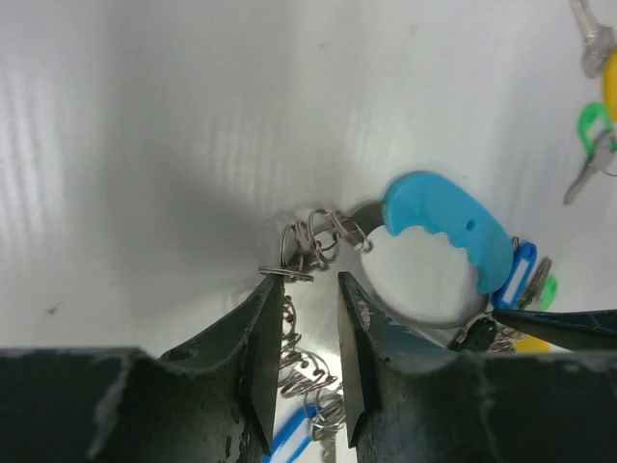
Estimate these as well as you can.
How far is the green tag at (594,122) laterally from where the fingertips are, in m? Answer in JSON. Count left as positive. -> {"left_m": -0.177}
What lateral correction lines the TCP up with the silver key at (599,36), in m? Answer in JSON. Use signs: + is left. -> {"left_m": -0.161}
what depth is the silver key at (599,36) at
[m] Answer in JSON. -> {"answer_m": 0.206}
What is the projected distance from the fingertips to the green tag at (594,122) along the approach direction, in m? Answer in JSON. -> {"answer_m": 0.116}
